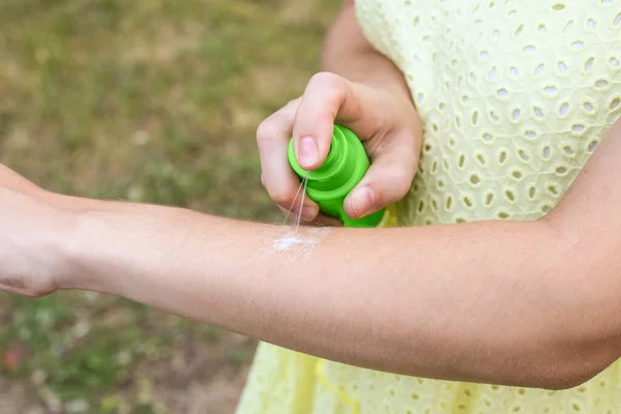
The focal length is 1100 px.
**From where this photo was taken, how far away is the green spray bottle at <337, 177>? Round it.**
About 53 cm

